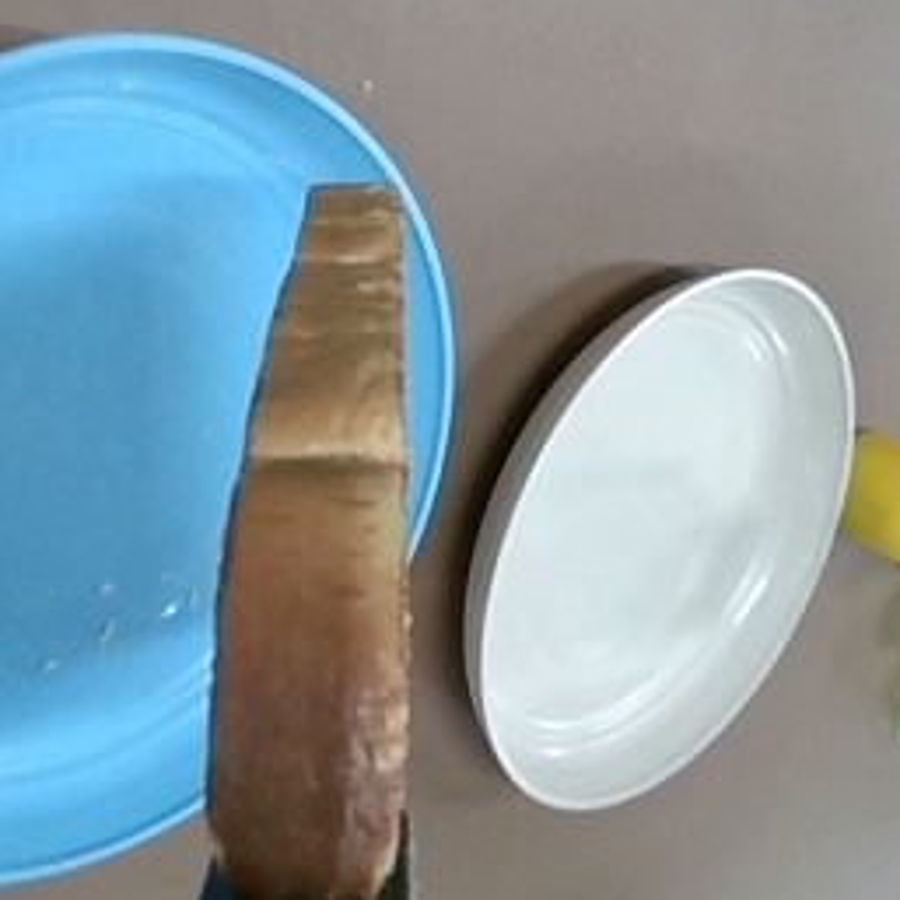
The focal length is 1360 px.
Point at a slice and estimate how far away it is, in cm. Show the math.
Position in the image: (320, 576)
Opposite edges: (224, 549), (403, 558)
Size in pixels = √((403 − 224)² + (558 − 549)²) = 179 px
True size ≈ 1.8 cm
Depth = focal length × true size ÷ size in pixels = 1360 × 1.8 ÷ 179 = 13.7 cm
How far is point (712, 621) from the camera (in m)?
0.558
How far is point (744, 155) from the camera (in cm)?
48.8
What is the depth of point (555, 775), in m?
0.498
